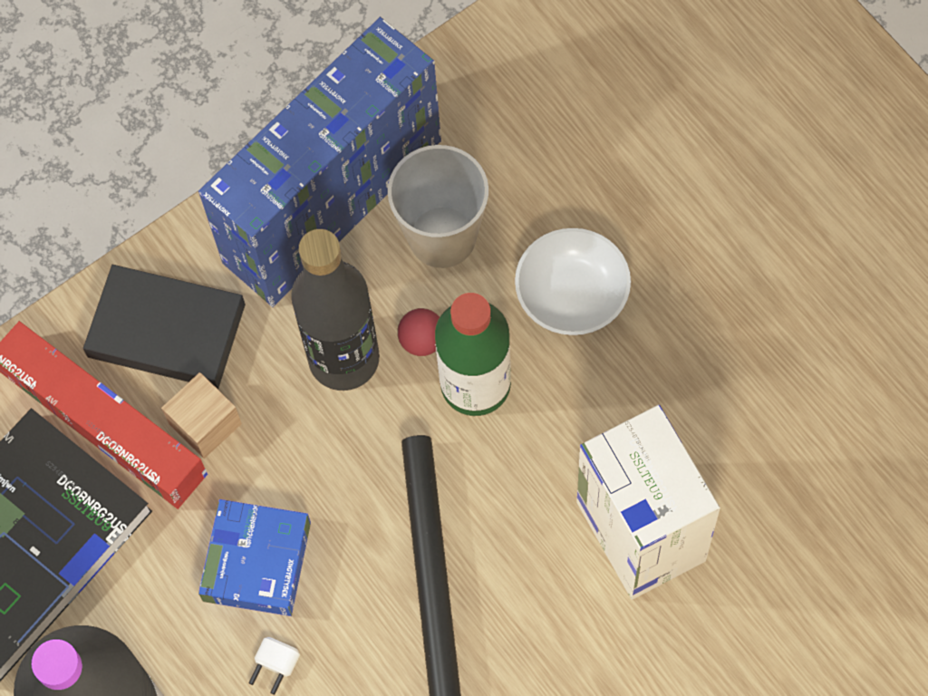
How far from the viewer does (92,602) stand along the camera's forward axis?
182.0 centimetres

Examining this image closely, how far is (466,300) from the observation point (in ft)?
5.671

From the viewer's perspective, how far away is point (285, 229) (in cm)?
181.0

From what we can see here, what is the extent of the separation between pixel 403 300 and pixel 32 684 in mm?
524

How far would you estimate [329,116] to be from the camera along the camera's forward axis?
1801 millimetres

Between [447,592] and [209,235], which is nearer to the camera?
[447,592]

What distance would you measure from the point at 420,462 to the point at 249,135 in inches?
35.70

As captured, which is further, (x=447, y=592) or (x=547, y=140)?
(x=547, y=140)

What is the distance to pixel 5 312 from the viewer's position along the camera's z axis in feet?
8.433

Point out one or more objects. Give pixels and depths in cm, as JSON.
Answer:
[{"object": "box", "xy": [255, 557], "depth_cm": 180.1}, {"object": "ball", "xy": [418, 332], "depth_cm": 185.3}]

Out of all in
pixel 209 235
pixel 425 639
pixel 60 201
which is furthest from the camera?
pixel 60 201

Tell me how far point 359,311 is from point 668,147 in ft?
1.165

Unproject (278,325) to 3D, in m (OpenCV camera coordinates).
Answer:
(-0.155, -0.019, 1.900)

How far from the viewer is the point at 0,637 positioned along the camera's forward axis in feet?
5.869

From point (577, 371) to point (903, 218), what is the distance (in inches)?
12.16

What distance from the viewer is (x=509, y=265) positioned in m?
1.913

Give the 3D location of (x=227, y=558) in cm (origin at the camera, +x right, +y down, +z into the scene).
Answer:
(-18.8, 16.7, 180.1)

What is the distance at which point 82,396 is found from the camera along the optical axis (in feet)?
6.026
